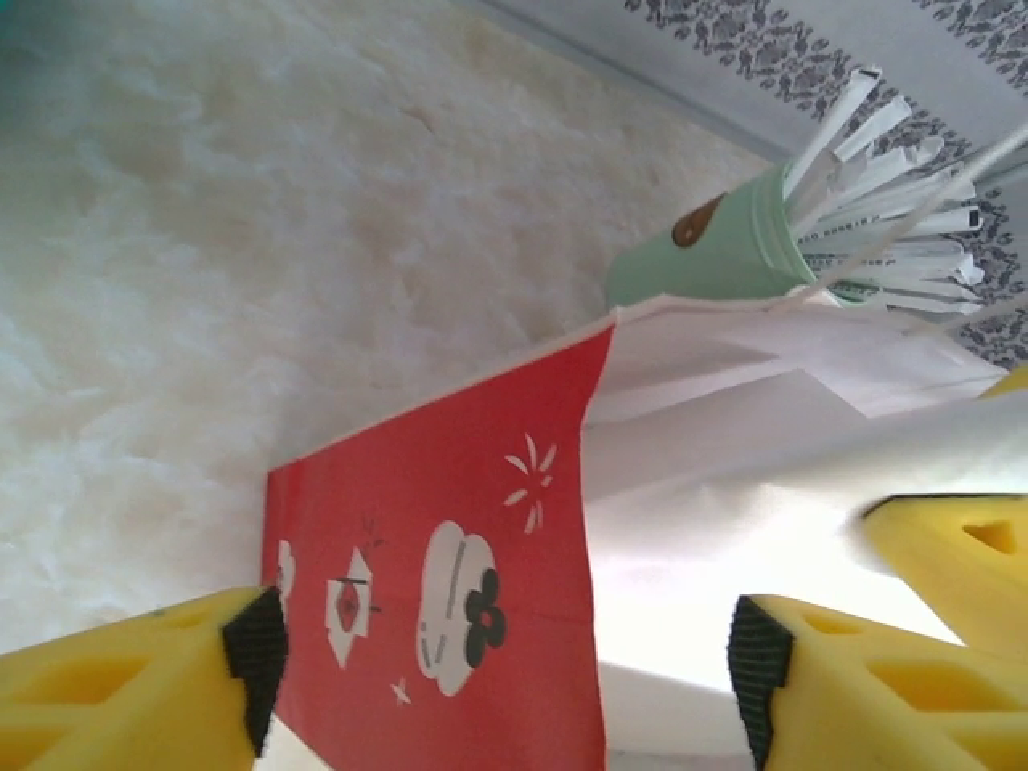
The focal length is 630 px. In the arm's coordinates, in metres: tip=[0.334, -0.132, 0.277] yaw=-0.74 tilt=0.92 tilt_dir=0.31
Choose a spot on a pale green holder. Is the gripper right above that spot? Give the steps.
Pale green holder: at (747, 257)
Spot straight below the gripper: (207, 598)
Gap right in the picture: about 0.256 m
Gap up in the picture: about 0.201 m
Picture right, in the arm's axes = (cos(yaw), sin(yaw)) = (cos(-0.74), sin(-0.74)) = (0.738, -0.674)
Picture up, in the arm's axes = (-sin(yaw), cos(yaw)) = (0.674, 0.738)
Move = gap right * picture right + gap up * picture up = 0.256 * (0.738, -0.674) + 0.201 * (0.674, 0.738) = (0.324, -0.024) m
Target = tip + move = (0.334, -0.132) + (0.324, -0.024) = (0.658, -0.156) m
Length of the move = sqrt(0.324^2 + (-0.024)^2) = 0.325 m
Lined up (within 0.02 m)? 0.325 >= 0.02, so no
